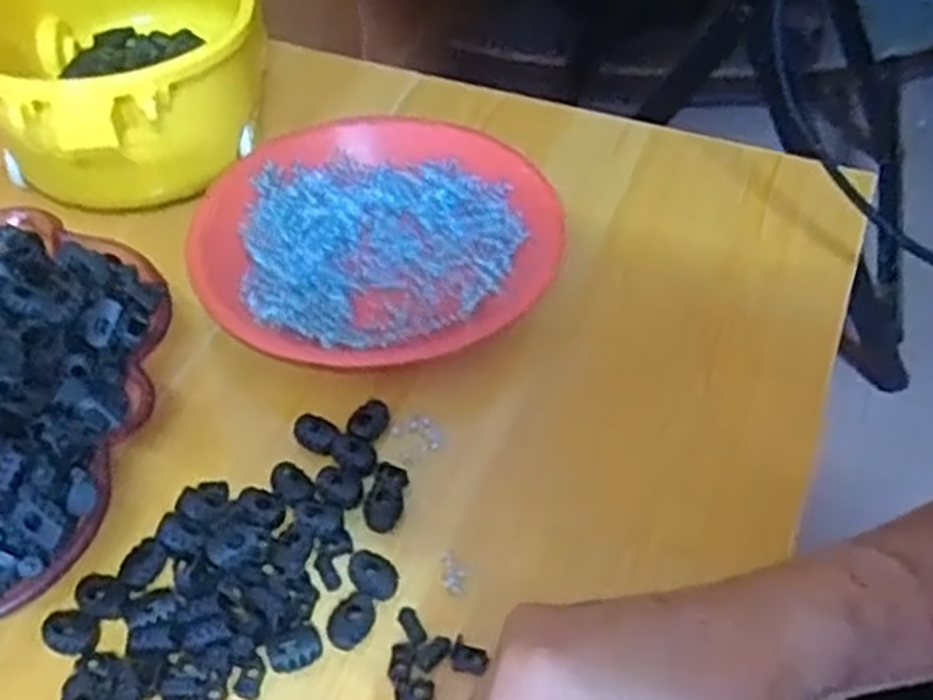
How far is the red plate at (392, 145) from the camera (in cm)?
56.0
